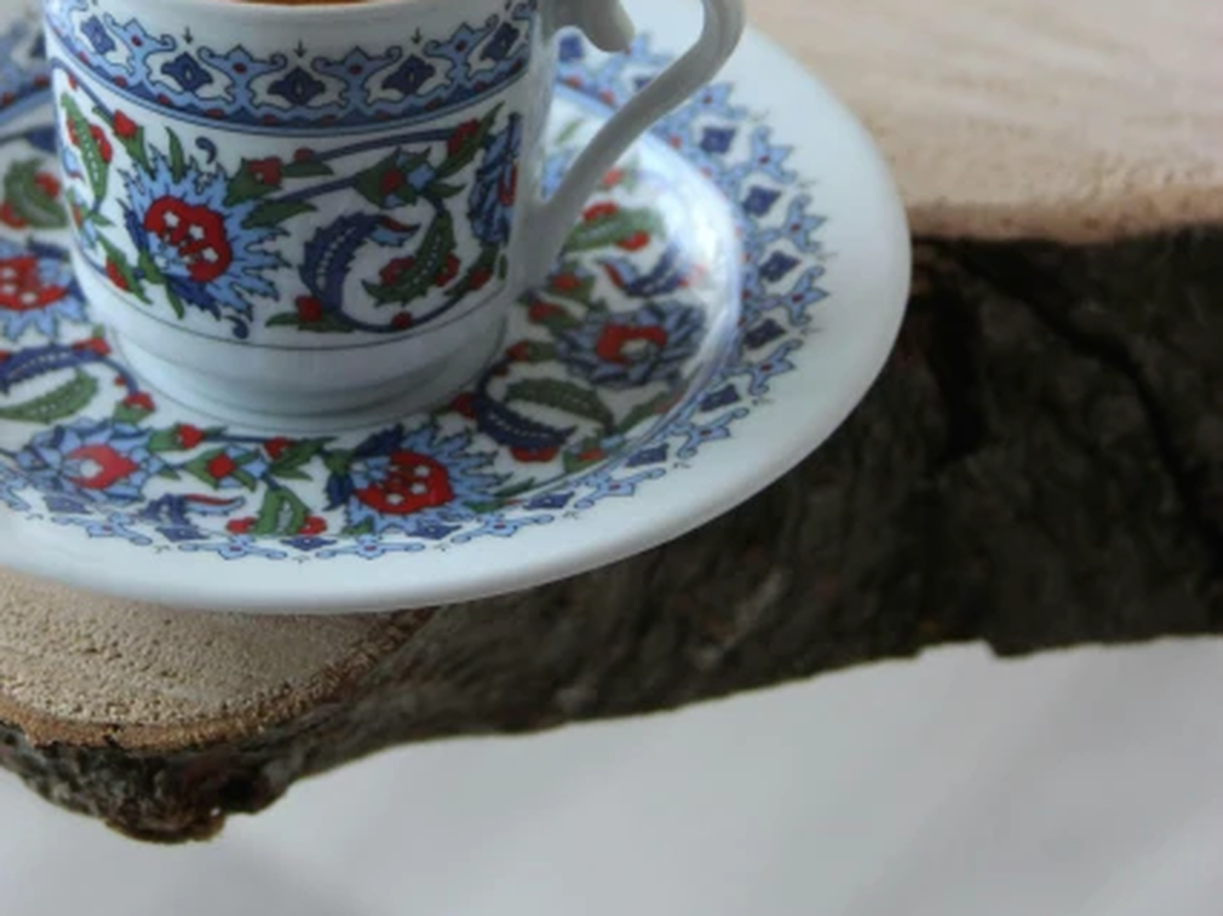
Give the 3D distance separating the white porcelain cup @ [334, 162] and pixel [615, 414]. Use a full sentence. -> The white porcelain cup @ [334, 162] and pixel [615, 414] sit about 44 mm from each other.
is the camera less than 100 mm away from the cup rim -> No
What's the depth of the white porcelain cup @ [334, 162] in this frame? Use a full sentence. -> Measured from the camera, the white porcelain cup @ [334, 162] is 357 mm away.
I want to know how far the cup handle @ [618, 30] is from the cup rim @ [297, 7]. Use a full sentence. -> Measured in 3D, the distance from the cup handle @ [618, 30] to the cup rim @ [297, 7] is 46 mm.
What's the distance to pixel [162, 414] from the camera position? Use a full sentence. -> The camera sees pixel [162, 414] at a depth of 375 mm.
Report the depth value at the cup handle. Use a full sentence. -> From the lens, the cup handle is about 376 mm away.
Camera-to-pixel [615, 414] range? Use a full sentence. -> By my estimate, pixel [615, 414] is 374 mm from the camera.
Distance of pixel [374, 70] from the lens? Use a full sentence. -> The camera depth at pixel [374, 70] is 351 mm.
